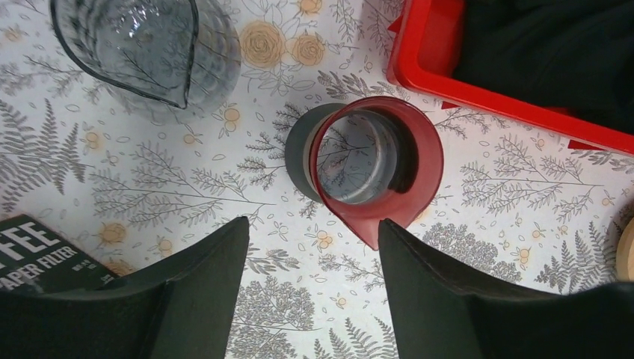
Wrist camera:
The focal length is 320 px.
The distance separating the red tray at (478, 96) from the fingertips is 16.3 cm.
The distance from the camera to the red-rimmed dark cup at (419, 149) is 18.9 cm.
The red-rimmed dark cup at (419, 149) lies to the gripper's right.
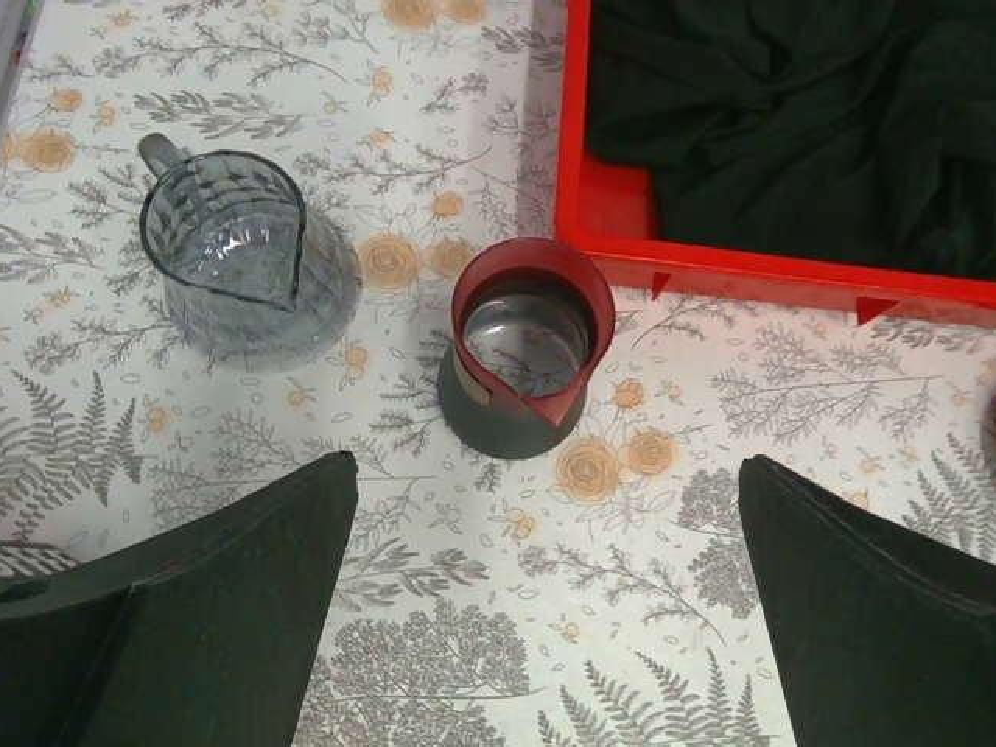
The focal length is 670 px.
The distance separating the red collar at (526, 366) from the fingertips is 27.4 cm.
